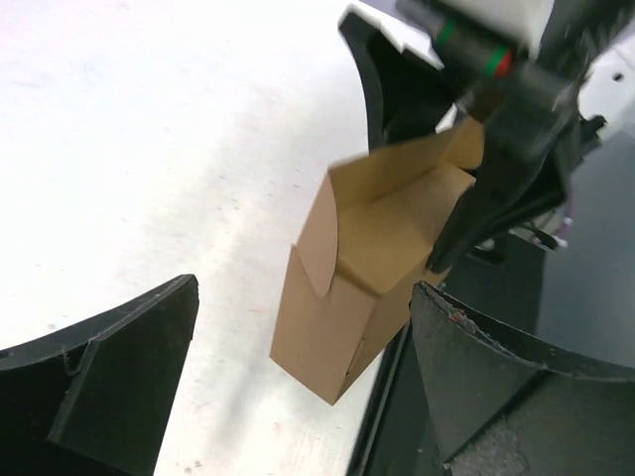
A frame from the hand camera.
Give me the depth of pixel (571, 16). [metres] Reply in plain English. Looking through the camera, pixel (571, 16) is about 0.14 m away.
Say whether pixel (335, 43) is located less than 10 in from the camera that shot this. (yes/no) No.
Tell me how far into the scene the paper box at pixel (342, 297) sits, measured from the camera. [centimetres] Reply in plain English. Relative to the camera, the paper box at pixel (342, 297) sits at a depth of 19 cm.
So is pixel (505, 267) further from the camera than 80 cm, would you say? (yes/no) No.
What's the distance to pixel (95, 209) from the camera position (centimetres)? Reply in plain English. In camera coordinates, pixel (95, 209) has a depth of 37 cm.
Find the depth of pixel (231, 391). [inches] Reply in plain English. Relative to the camera, pixel (231, 391) sits at a depth of 13 in.
